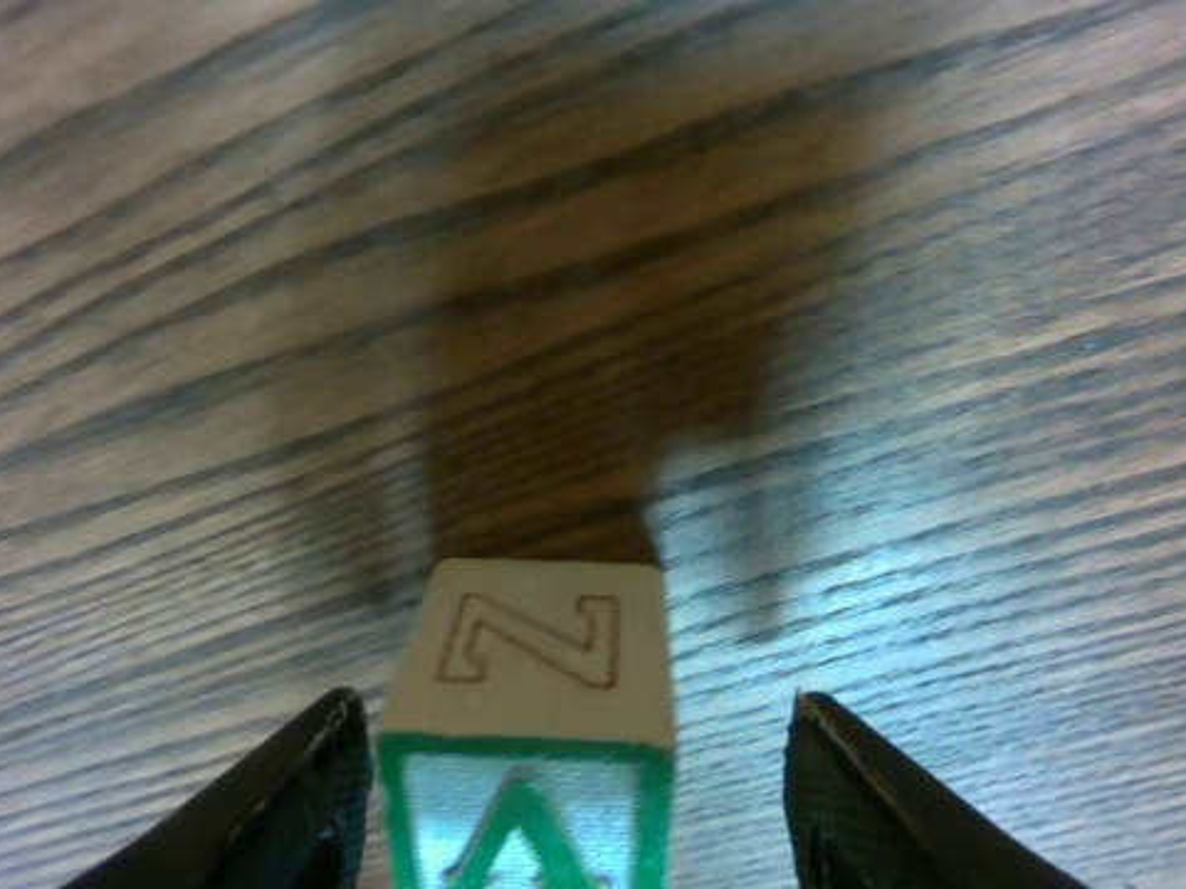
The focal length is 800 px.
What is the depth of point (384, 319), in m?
0.091
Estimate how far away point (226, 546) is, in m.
0.106
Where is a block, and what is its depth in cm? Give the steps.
Pixel: (527, 712)
Edge pixels: (381, 724), (673, 724)
Span in pixels = 673 - 381 = 292 px
Real span: about 2.8 cm
Distance = focal length * real span / span in pixels = 800 * 2.8 / 292 = 7.7 cm
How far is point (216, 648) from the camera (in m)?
0.113
